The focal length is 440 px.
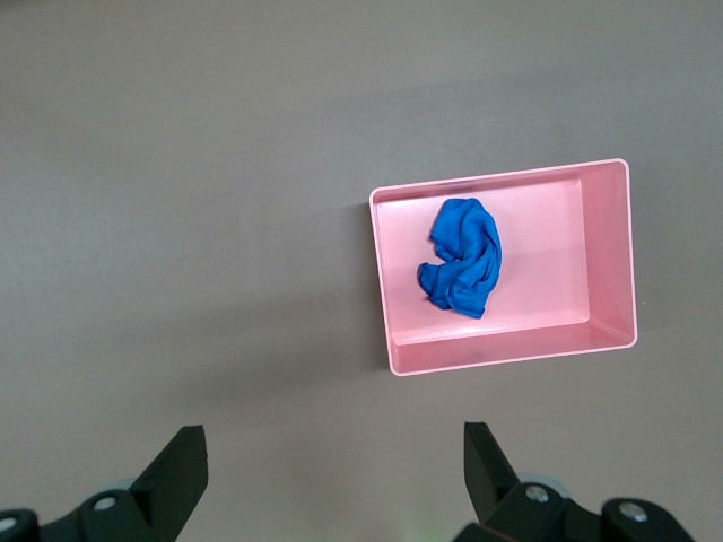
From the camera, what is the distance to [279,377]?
2.161ft

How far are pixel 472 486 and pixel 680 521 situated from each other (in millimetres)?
793

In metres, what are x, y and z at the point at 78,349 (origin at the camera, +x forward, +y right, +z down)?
(0.651, -0.430, 0.115)

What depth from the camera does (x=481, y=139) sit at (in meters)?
0.61

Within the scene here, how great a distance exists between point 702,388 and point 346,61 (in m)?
0.72

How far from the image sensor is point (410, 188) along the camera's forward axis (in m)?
0.55

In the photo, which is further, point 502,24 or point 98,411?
point 98,411

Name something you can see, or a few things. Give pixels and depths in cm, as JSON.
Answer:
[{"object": "pink bin", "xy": [610, 254], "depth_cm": 58.8}, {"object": "blue rag", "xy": [461, 258], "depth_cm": 61.5}]

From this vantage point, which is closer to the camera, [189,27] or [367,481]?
[189,27]

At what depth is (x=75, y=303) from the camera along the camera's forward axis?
64.2 cm

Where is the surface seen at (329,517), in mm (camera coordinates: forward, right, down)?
(688, -55, 388)

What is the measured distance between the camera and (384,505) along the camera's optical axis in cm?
68.5

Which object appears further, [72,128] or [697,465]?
[697,465]

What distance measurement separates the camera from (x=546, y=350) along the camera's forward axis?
1.899ft

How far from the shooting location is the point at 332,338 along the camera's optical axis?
0.65 meters

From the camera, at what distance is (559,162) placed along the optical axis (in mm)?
620

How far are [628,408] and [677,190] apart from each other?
1.093ft

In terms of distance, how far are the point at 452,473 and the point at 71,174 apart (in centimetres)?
72.0
